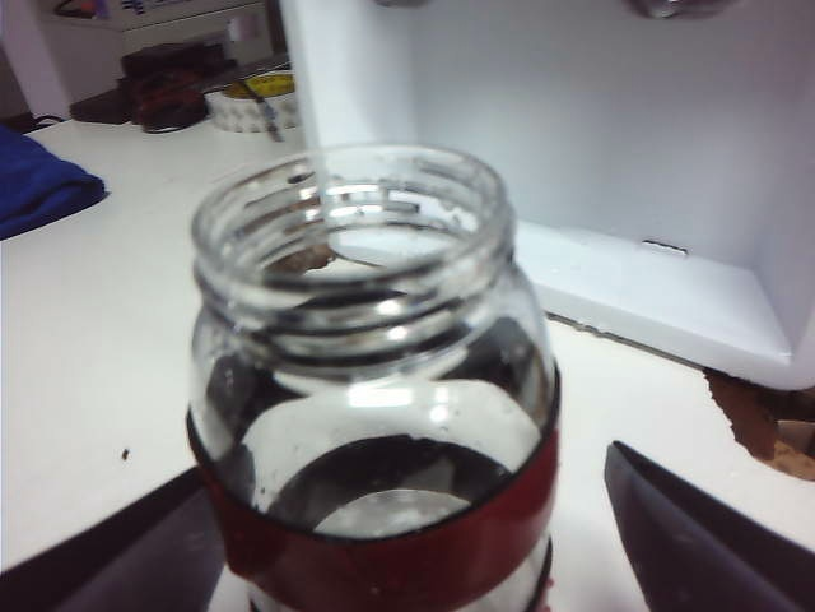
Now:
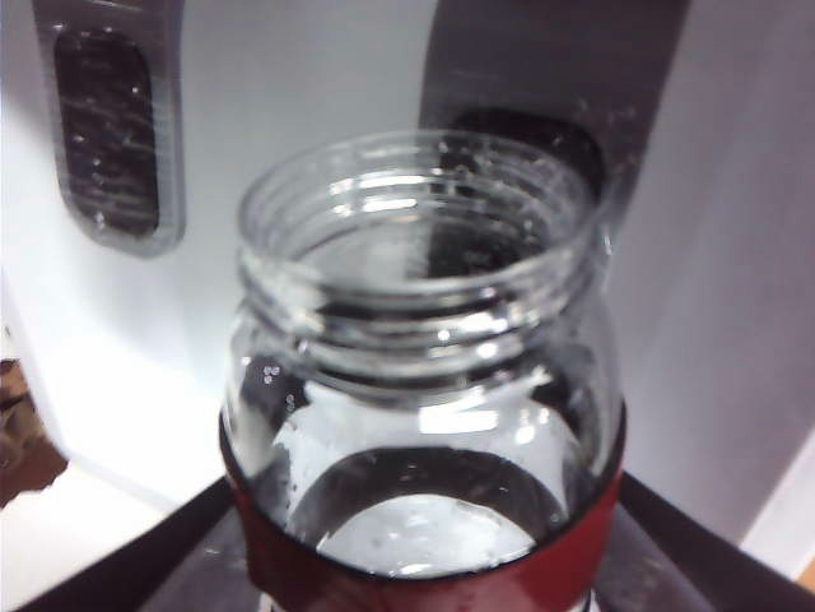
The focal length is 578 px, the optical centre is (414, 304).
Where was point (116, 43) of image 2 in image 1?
out of view
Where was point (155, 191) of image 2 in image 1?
out of view
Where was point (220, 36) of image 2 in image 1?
out of view
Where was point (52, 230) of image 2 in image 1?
[340, 24]
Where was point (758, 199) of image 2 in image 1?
out of view
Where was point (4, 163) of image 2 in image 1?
out of view
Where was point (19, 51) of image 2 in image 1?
out of view
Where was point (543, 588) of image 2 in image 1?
on the gripper
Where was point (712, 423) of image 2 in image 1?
out of view
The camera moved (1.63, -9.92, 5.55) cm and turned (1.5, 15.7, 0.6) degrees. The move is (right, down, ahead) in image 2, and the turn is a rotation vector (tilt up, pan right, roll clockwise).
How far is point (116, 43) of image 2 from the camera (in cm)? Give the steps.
In image 1: out of view, so can't triangulate
Depth ≈ 13.7 cm
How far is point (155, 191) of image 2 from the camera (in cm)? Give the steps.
In image 1: out of view, so can't triangulate
Depth ≈ 15.3 cm
